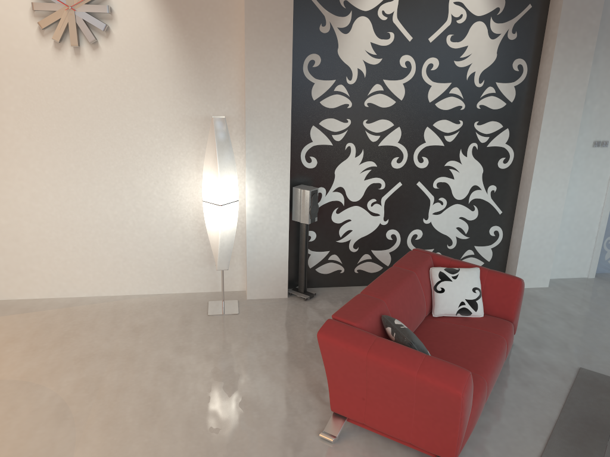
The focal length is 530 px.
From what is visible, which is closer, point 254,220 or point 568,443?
point 568,443

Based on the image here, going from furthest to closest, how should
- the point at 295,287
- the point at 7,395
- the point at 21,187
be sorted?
the point at 295,287
the point at 21,187
the point at 7,395

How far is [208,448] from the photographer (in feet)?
10.6

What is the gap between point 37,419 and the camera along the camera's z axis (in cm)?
345

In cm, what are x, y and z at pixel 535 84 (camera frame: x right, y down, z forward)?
(222, -139, 509)

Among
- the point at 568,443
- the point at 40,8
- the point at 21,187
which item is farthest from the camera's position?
the point at 21,187

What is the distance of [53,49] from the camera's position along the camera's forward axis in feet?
14.4

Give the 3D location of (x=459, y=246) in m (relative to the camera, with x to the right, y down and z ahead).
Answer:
(1.62, 0.18, 5.54)

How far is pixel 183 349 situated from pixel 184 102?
214cm

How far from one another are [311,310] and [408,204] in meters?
1.45

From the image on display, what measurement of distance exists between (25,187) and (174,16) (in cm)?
200

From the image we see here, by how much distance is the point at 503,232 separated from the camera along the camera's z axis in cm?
557

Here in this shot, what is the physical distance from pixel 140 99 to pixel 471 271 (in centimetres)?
315

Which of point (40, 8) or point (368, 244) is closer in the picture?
point (40, 8)

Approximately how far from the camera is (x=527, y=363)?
423 cm

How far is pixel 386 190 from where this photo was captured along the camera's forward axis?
522cm

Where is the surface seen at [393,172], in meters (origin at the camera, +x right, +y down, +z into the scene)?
(0.87, -0.55, 5.17)

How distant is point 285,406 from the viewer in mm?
3642

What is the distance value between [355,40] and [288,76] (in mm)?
723

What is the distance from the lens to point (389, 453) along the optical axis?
3.25 m

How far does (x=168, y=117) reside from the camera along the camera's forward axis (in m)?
4.69

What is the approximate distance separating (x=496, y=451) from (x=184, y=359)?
2.33m

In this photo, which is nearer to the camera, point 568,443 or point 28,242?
point 568,443
